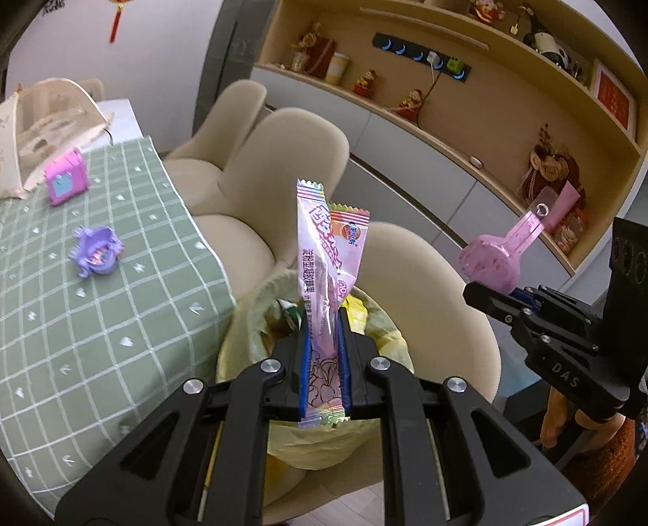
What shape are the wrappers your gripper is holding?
They are long, narrow strips with zigzag edges at the ends.
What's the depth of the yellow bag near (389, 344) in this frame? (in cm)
31.7cm
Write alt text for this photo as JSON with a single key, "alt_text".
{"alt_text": "A black robot gripper holds two colorful snack wrappers above a lined bin, with beige chairs, a green checked tablecloth and curved wooden shelves around it."}
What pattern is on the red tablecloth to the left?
The tablecloth is green rather than red, and it has a white grid with small white marks.
